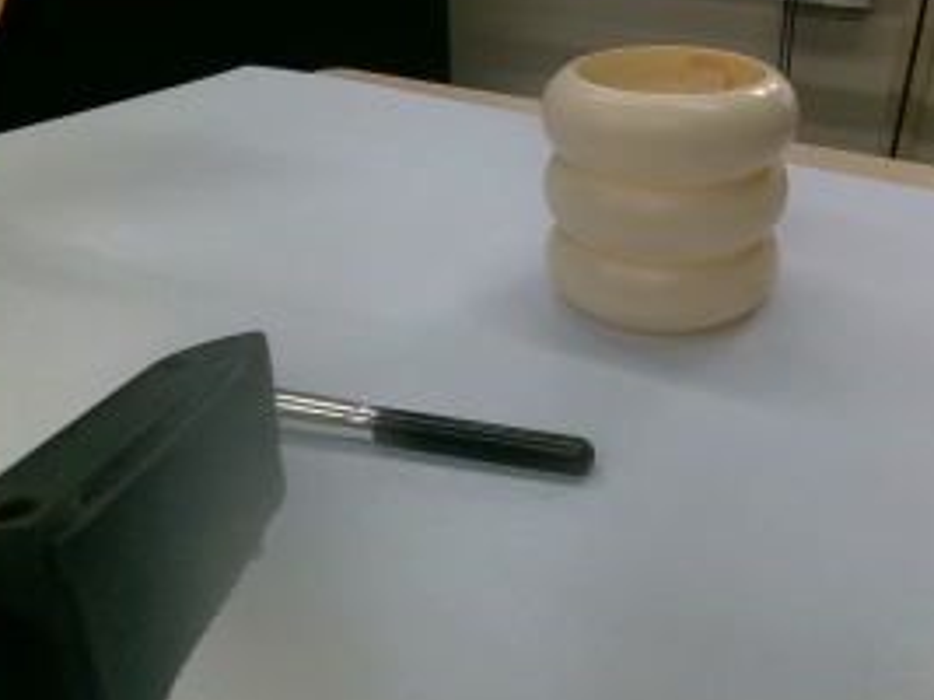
how far the cup at (673, 187) from the brush at (442, 432)
I need it in inches. Tell me briefly.

Roughly 4.7 inches.

How broad is the cup? I need it in inches. Tell me briefly.

Around 3.7 inches across.

